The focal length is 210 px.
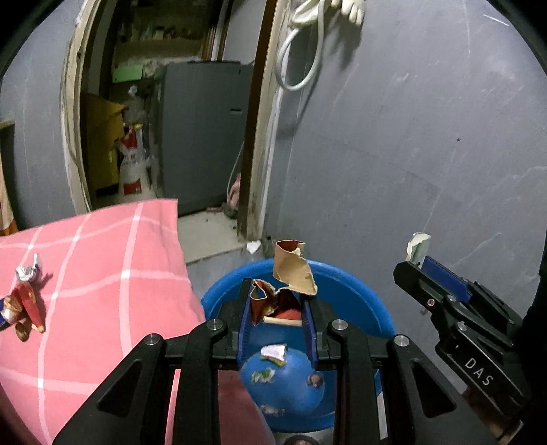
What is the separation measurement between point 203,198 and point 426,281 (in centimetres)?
118.0

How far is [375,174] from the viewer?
563mm

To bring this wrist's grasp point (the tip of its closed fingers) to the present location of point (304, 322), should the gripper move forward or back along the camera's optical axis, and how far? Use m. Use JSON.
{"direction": "back", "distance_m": 0.039}

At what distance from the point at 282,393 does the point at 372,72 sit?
88.4 centimetres

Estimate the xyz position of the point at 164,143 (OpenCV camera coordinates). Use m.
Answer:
(-0.524, -0.413, 0.839)

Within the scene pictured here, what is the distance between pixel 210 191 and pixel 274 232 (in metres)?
0.445

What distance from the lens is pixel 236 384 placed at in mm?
115

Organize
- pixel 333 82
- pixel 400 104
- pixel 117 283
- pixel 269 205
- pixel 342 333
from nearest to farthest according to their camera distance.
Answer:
pixel 342 333, pixel 117 283, pixel 400 104, pixel 333 82, pixel 269 205

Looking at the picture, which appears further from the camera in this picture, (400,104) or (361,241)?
(361,241)

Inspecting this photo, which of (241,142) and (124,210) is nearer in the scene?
(124,210)

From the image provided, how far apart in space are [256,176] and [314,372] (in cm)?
74.7

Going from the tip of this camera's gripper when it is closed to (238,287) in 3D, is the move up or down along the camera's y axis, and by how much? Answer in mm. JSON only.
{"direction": "down", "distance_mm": 53}

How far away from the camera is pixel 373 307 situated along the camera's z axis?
0.277 m

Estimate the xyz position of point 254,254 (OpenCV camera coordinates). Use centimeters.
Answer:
(-9.4, 11.4, 98.5)

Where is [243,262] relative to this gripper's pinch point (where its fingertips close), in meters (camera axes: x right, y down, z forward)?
(-0.142, 0.108, 0.802)

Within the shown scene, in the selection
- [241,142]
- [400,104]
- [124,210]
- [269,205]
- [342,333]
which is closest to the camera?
[342,333]

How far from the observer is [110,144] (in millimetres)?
1033

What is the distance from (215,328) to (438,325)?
0.375 ft

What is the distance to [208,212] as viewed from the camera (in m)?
1.234

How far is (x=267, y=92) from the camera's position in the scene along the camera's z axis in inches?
26.45

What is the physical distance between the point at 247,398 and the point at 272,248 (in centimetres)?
86.0

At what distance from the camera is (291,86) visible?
1.924ft

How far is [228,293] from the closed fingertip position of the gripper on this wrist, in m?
0.193

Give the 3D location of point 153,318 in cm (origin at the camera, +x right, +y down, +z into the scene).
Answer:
(-9.1, 6.6, 12.8)

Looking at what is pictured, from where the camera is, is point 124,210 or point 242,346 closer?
point 242,346

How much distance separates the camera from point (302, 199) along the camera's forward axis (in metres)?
0.861

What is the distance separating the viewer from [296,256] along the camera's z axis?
110 mm
